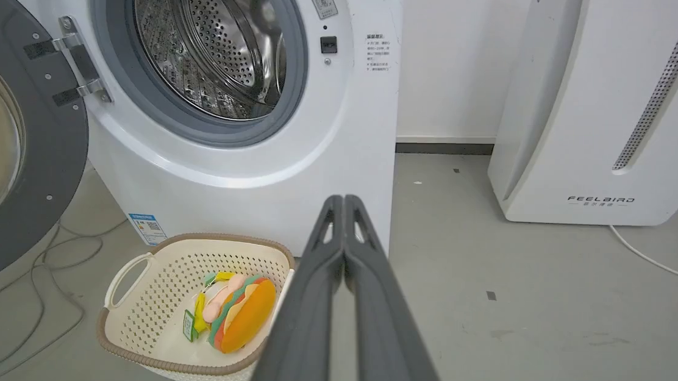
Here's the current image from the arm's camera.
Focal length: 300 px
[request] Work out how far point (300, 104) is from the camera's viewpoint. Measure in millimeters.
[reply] ~471 millimeters
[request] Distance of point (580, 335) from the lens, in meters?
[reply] ~0.539 meters
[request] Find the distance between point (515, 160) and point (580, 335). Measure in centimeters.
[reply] ~37.1 centimeters
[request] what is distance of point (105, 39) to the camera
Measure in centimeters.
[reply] ~45.0 centimeters
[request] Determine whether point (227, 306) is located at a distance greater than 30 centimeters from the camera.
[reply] yes
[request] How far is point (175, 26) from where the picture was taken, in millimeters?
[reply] ~743 millimeters
